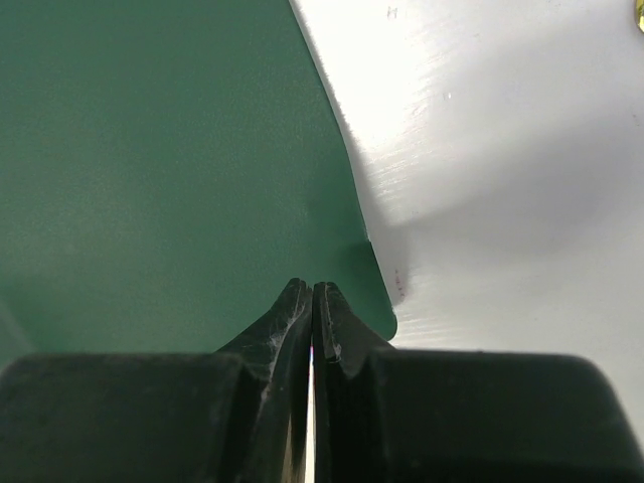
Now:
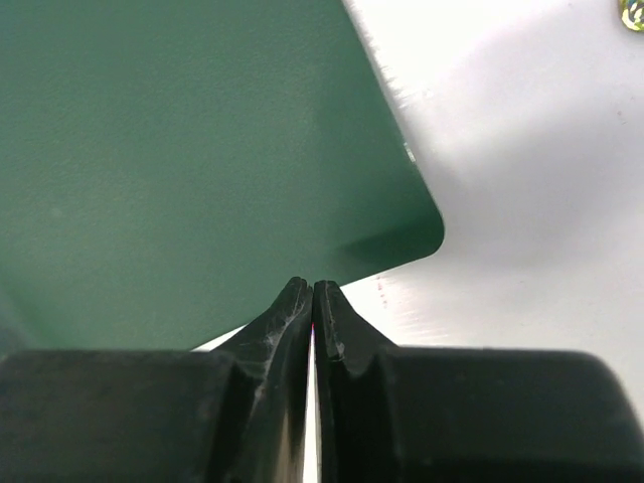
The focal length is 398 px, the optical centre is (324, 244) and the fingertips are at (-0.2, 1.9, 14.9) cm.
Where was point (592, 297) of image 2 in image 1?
[602, 294]
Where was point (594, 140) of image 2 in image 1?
[607, 143]
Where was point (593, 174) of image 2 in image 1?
[604, 176]
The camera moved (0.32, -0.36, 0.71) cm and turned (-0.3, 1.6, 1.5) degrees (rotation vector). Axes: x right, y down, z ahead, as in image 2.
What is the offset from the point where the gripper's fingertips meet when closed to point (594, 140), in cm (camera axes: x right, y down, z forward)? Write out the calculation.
In image 1: (607, 143)
Lens distortion: small
Without the rotation = (607, 143) rotated by (0.3, -1.6, -1.5) degrees = (588, 136)
Disparity in x = 588 - 594 = -6 px, too small to triangulate
Depth: about 13.7 cm
Right of the camera = (x - centre x) * depth / focal length = (594 - 324) * 13.7 / 398 = 9.3 cm
Down from the camera = (y - centre y) * depth / focal length = (140 - 244) * 13.7 / 398 = -3.6 cm
Offset = (right, down, depth) - fingertips = (9.3, -3.6, 13.7) - (-0.2, 1.9, 14.9) = (9.5, -5.5, -1.2) cm
Between the fingers? no
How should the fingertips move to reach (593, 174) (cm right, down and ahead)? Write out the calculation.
In image 1: (604, 176)
Lens distortion: small
Without the rotation = (604, 176) rotated by (0.3, -1.6, -1.5) degrees = (586, 168)
Disparity in x = 586 - 593 = -7 px, too small to triangulate
Depth: about 14.1 cm
Right of the camera = (x - centre x) * depth / focal length = (593 - 324) * 14.1 / 398 = 9.5 cm
Down from the camera = (y - centre y) * depth / focal length = (174 - 244) * 14.1 / 398 = -2.5 cm
Offset = (right, down, depth) - fingertips = (9.5, -2.5, 14.1) - (-0.2, 1.9, 14.9) = (9.7, -4.4, -0.8) cm
Between the fingers? no
